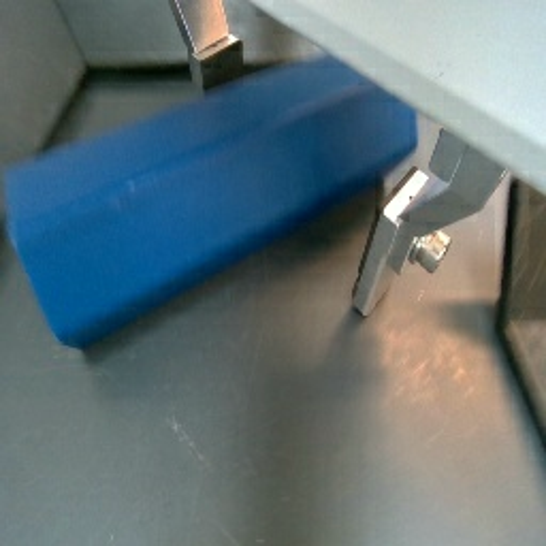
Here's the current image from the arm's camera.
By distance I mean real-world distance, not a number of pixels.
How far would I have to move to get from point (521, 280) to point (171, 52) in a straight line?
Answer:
210 millimeters
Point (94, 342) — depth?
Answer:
121 millimeters
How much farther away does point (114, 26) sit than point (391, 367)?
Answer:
91 millimeters
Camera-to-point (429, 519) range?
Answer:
96 millimeters
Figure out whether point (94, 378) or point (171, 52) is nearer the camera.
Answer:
Point (94, 378)
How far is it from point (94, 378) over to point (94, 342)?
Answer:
10 millimeters
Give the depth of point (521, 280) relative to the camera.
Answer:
119 millimeters
